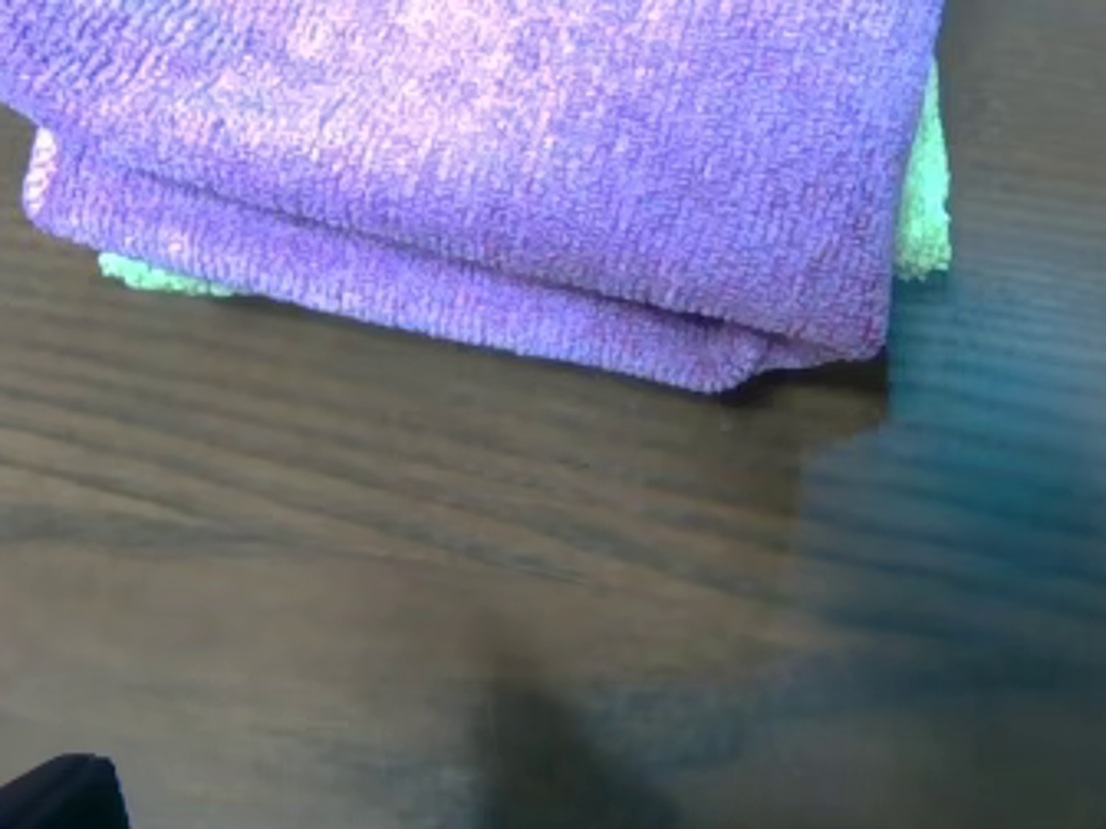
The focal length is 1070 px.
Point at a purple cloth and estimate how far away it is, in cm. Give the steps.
Position in the image: (469, 87)
Edges: (18, 110), (916, 110)
Size in pixels = 916 - 18 = 898 px
Actual size ~ 13.2 cm
Depth = focal length * actual size / size in pixels = 1070 * 13.2 / 898 = 15.7 cm
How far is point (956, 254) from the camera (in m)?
0.219
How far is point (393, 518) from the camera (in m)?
0.203
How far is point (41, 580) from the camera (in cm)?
20.3
